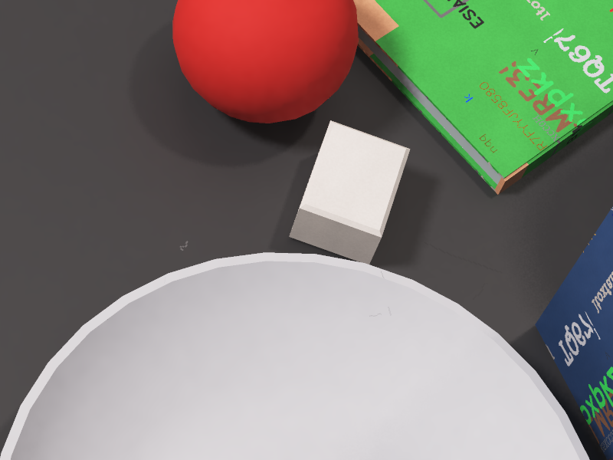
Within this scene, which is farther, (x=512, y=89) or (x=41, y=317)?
(x=512, y=89)

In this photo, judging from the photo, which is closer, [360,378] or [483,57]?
[360,378]

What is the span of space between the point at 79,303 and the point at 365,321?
0.092m

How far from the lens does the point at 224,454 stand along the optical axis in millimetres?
598

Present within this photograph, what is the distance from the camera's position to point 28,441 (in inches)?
22.11

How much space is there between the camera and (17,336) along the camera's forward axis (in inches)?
23.97

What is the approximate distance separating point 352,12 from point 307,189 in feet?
0.201

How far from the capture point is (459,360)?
1.991ft

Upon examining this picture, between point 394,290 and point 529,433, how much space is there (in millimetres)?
61

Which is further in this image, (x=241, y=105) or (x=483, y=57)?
(x=483, y=57)

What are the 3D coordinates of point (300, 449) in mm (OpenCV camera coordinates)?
(-2, 69, 604)

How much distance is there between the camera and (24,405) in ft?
1.846

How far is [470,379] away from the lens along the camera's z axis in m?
0.606

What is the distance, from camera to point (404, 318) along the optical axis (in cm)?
60.9

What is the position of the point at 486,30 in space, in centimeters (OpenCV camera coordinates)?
(6.5, -7.1, 68.7)

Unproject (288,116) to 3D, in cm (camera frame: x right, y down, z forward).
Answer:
(-0.6, -3.8, 64.0)

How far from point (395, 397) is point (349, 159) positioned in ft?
0.269

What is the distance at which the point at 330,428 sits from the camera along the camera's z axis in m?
0.609

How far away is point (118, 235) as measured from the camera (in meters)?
0.633

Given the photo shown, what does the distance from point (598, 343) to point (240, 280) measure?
11.5 centimetres

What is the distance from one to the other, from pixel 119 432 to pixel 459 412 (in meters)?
0.108
